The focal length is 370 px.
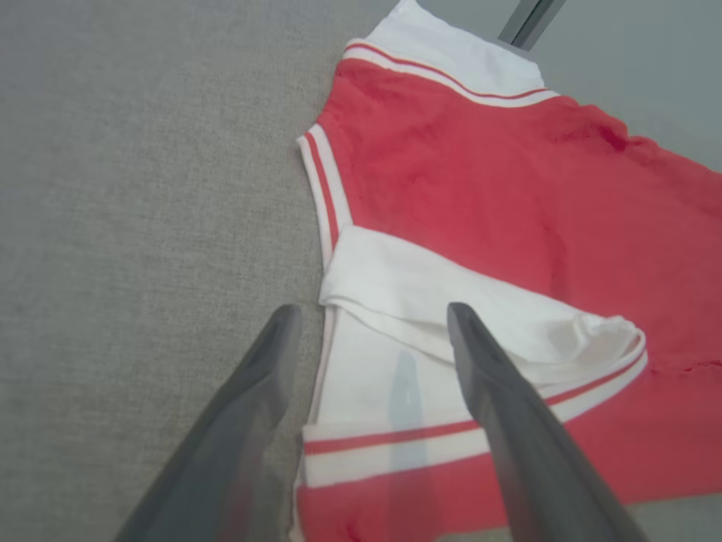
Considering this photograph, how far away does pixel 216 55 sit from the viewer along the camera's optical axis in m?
0.197

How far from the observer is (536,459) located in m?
0.061

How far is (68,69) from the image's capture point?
0.166m

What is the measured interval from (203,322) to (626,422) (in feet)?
0.628

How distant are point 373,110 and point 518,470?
186 millimetres

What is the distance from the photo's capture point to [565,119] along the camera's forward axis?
0.829ft

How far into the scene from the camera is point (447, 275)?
0.528ft

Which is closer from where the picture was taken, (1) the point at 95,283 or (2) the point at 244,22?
(1) the point at 95,283

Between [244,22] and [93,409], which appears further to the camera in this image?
[244,22]

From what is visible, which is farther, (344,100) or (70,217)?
(344,100)

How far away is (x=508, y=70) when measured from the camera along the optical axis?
11.54 inches

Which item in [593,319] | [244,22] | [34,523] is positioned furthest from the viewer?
[244,22]

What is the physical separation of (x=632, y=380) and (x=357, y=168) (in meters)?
0.171

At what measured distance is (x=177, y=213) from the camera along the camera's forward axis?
5.86 inches

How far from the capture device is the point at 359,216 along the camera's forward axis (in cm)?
17.0

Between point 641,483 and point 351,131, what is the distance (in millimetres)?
218

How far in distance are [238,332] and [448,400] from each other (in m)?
0.084

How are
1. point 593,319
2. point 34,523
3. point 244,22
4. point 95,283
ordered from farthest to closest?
point 244,22
point 593,319
point 95,283
point 34,523

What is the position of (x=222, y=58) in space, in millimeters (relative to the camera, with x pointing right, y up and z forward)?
(-72, 110, 197)

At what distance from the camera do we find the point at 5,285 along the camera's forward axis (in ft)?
0.399

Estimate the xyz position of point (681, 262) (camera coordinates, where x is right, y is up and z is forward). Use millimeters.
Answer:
(217, 6, 232)

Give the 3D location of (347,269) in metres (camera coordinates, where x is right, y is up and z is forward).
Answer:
(-0.005, 0.001, 0.152)

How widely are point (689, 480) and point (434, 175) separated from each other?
20.1 cm
